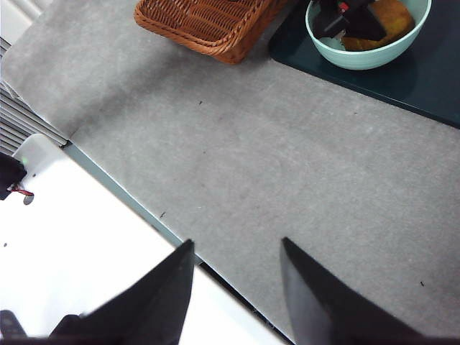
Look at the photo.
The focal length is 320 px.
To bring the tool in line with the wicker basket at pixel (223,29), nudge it left.
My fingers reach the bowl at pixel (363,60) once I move 12.7 cm to the right, 5.8 cm up and 24.0 cm forward.
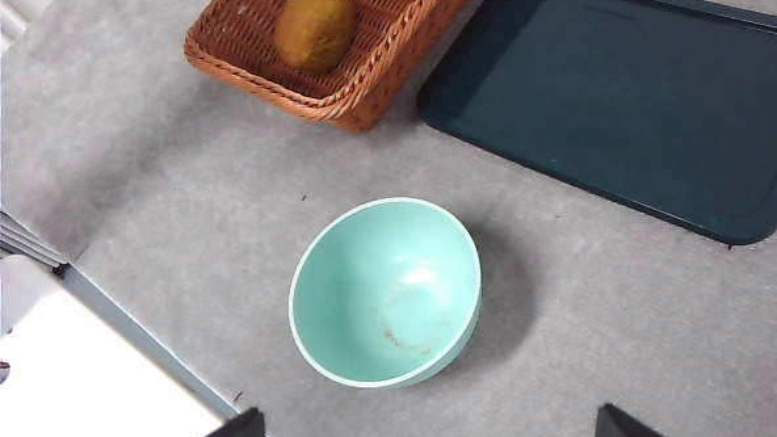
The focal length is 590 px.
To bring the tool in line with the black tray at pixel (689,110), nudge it right.
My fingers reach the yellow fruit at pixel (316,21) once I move 8.7 cm to the left, 9.4 cm up and 39.1 cm forward.
